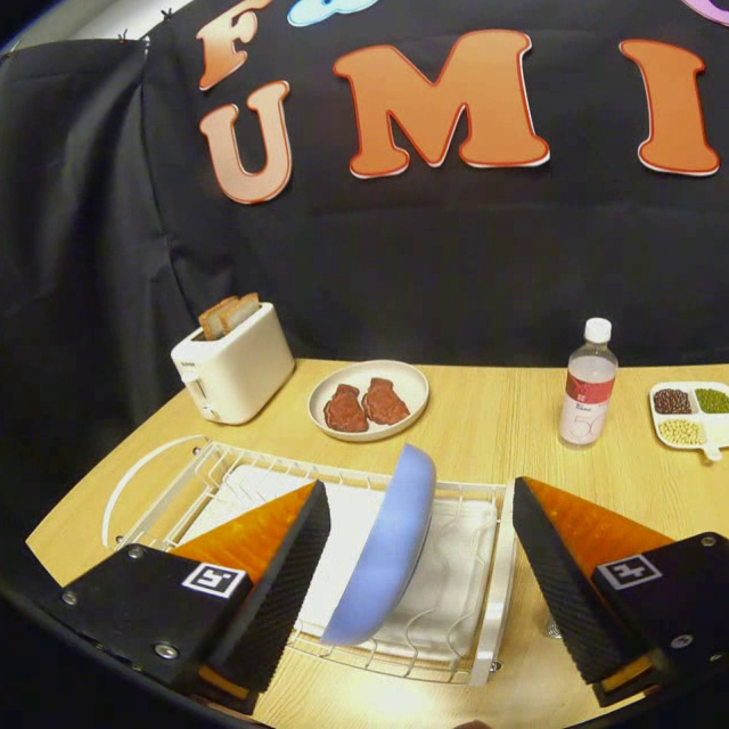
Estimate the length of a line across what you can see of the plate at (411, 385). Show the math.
Actual size ≈ 19.6 cm
Opposite edges: (310, 416), (429, 386)
Apparent size = √((429 − 310)² + (416 − 386)²) = 123 px
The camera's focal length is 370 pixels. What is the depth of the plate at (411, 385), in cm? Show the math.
Distance = focal length × actual size ÷ apparent size = 370 × 19.6 ÷ 123 = 59.0 cm
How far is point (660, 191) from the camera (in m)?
0.452
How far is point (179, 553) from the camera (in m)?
0.075
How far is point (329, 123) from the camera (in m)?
0.566
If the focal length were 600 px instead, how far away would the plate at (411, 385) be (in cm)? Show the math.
Distance = focal length × actual size ÷ apparent size = 600 × 19.6 ÷ 123 = 95.6 cm
